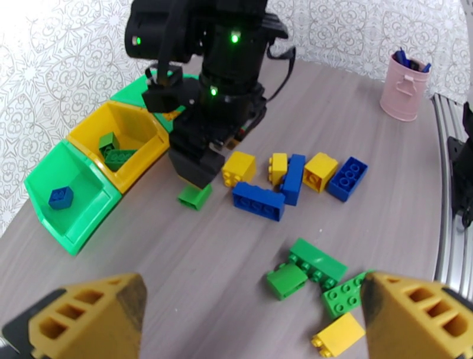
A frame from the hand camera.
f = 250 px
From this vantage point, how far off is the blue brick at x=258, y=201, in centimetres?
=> Looks like 29.2 centimetres.
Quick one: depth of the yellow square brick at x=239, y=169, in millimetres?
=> Roughly 330 millimetres.
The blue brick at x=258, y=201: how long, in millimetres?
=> About 65 millimetres, I think.
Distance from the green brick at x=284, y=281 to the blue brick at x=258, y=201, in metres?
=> Straight line: 0.102 metres.
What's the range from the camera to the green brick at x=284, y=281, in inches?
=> The camera is 8.9 inches from the green brick at x=284, y=281.
